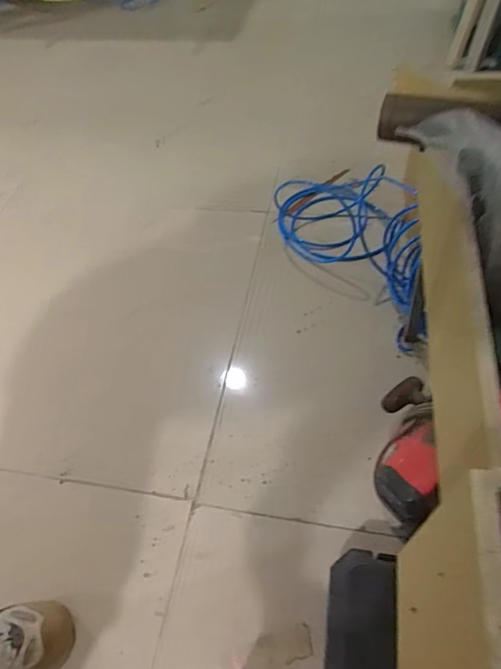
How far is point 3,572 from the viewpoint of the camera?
0.89m

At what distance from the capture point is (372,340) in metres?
1.09

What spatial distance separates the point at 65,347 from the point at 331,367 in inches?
24.65

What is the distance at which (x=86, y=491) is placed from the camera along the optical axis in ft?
3.13

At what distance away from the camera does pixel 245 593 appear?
813 millimetres

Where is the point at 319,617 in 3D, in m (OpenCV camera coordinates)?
(0.109, 0.447, 0.786)

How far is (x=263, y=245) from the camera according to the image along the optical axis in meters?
1.32

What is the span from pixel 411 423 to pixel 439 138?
57.8 cm

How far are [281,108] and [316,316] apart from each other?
3.345 feet

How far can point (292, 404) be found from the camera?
1.03m

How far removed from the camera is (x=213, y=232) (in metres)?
1.40

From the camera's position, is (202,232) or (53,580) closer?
(53,580)

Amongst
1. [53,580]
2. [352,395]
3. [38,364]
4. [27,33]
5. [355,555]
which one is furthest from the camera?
[27,33]

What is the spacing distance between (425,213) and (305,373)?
474 mm

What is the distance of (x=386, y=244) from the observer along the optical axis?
3.888 ft

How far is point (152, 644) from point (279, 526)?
0.27 metres

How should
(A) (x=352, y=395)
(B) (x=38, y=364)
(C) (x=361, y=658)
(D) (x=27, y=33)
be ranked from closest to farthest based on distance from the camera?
(C) (x=361, y=658) < (A) (x=352, y=395) < (B) (x=38, y=364) < (D) (x=27, y=33)

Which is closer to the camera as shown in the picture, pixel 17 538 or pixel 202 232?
pixel 17 538

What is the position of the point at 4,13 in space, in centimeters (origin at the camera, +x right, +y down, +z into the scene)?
(-111.8, -145.9, 226.4)

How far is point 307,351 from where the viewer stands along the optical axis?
1.10 meters

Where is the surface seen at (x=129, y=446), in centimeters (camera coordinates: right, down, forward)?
(-24.3, 22.4, 99.7)

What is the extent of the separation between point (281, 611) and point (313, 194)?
102.3cm

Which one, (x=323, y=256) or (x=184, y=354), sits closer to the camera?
(x=184, y=354)
